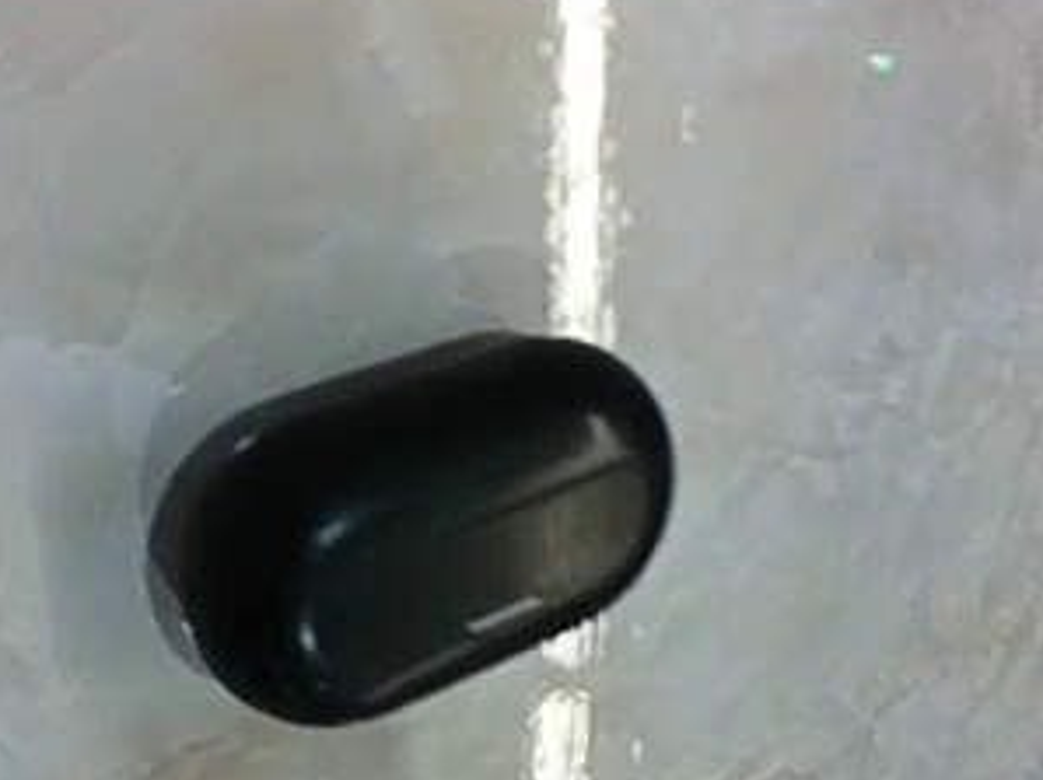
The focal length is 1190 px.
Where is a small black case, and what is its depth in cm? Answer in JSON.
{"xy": [411, 519], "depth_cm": 13.2}
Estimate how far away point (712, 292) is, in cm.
17.6
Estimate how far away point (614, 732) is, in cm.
19.4
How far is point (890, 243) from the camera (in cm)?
19.5
